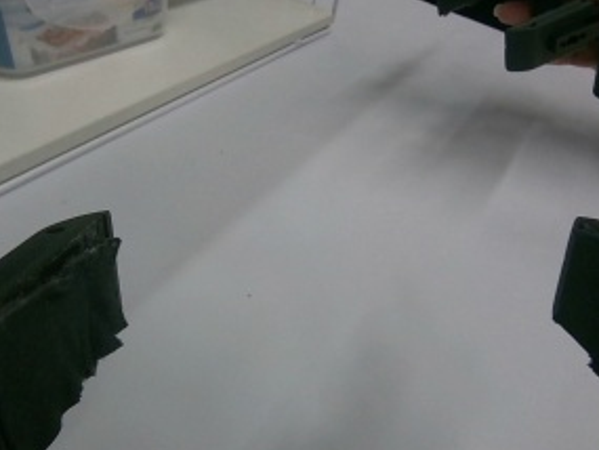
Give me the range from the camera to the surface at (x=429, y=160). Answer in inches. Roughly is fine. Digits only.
11
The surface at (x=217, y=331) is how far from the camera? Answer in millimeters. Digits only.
172
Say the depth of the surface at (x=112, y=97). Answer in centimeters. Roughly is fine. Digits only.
24
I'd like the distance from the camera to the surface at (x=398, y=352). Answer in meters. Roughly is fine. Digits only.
0.18
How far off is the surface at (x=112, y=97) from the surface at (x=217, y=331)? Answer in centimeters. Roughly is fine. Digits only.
14
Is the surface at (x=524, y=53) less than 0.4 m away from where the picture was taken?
Yes
